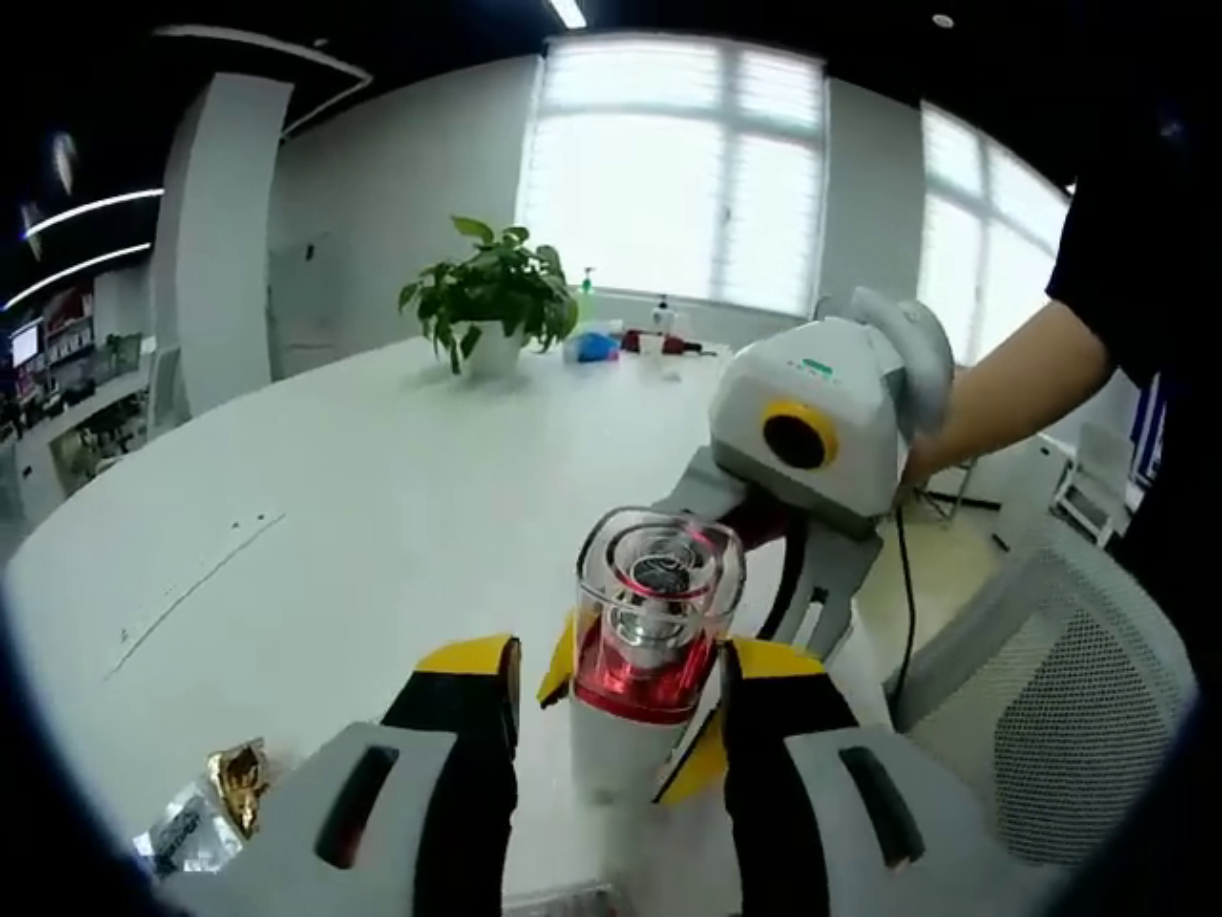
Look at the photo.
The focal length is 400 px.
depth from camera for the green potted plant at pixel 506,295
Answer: Approx. 28 inches.
